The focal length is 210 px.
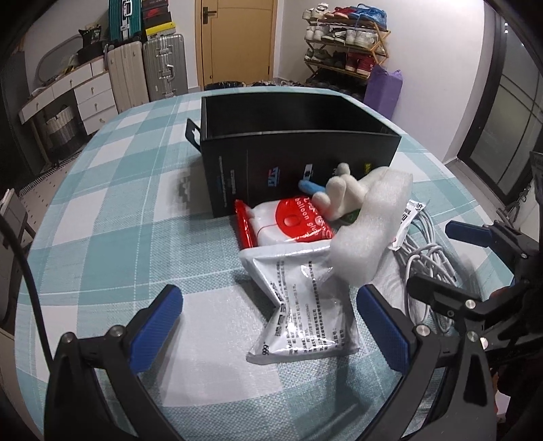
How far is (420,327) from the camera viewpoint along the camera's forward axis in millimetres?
60

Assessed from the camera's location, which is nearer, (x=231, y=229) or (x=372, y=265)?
(x=372, y=265)

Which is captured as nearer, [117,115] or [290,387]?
[290,387]

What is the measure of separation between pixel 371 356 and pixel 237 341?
0.090 meters

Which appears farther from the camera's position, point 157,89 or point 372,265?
point 157,89

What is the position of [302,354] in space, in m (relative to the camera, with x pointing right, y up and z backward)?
(0.019, -0.075, -0.103)

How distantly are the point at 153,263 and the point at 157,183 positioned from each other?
10.3cm

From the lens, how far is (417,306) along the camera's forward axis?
13.1 cm

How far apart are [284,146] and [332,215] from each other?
0.211 ft

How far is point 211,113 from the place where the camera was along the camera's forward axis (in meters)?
0.208

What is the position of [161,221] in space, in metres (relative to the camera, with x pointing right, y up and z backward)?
(-0.098, 0.003, -0.171)

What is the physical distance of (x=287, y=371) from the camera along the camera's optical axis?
0.103 meters

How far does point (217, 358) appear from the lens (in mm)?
106

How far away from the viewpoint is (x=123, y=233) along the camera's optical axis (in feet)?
0.521

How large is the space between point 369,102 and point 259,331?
1.467 metres

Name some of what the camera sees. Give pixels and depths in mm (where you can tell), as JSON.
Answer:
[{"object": "door", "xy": [238, 41]}, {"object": "silver sachet", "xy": [305, 309], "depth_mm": 116}, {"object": "white foam sheet", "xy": [370, 231], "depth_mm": 117}, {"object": "coiled white cable", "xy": [424, 258]}, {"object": "shoe rack", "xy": [343, 44]}, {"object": "open black box", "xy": [299, 159], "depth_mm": 153}]

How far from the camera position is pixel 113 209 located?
177 millimetres

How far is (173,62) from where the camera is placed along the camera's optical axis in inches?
46.79
